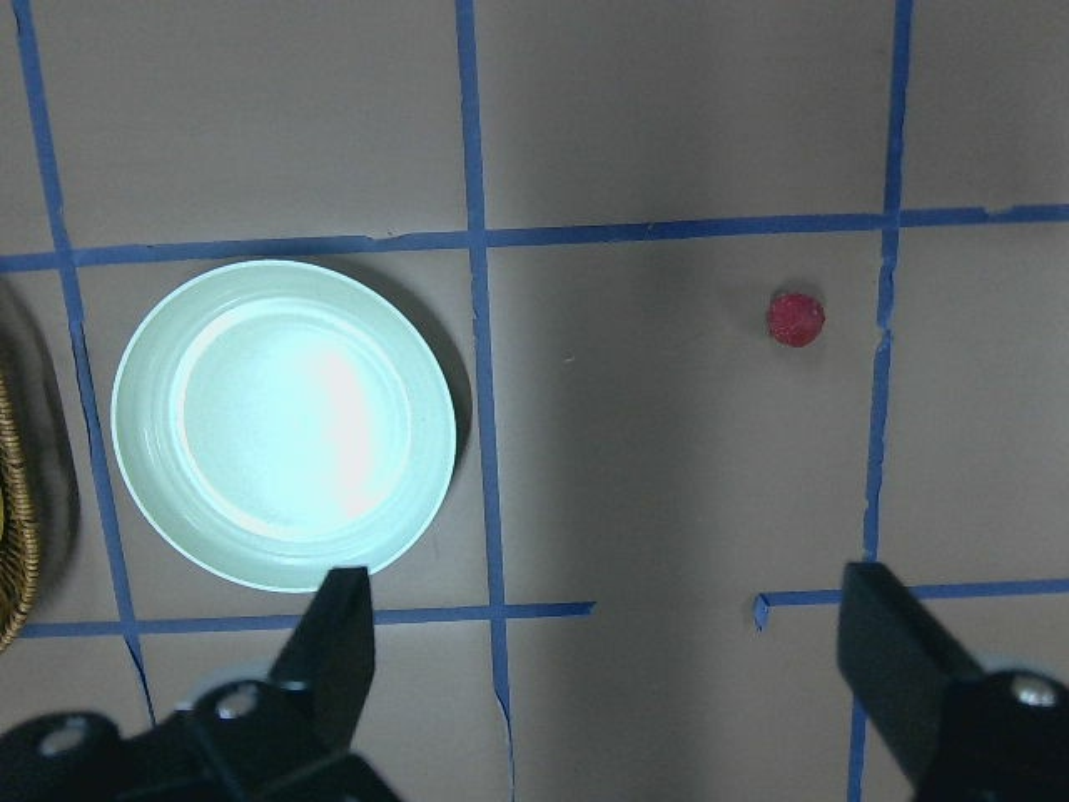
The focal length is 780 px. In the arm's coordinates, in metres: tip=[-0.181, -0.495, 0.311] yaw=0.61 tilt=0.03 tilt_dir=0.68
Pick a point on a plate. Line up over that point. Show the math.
Plate: at (284, 421)
Going straight down, the gripper lands at: (563, 355)
Offset right in the image ≈ -0.169 m
Offset up in the image ≈ -0.037 m
Image right, in the arm's axes = (cos(yaw), sin(yaw)) = (cos(0.61), sin(0.61)) = (0.820, 0.573)
Image up, in the arm's axes = (-sin(yaw), cos(yaw)) = (-0.573, 0.820)
Move = offset right × image right + offset up × image up = -0.169 × (0.820, 0.573) + (-0.037) × (-0.573, 0.820) = (-0.117, -0.127) m
Target = tip + move = (-0.181, -0.495) + (-0.117, -0.127) = (-0.298, -0.622) m
Distance to move = √((-0.117)² + (-0.127)²) = 0.173 m
Lined up before the move (within 0.02 m)? 0.173 ≥ 0.02, so no
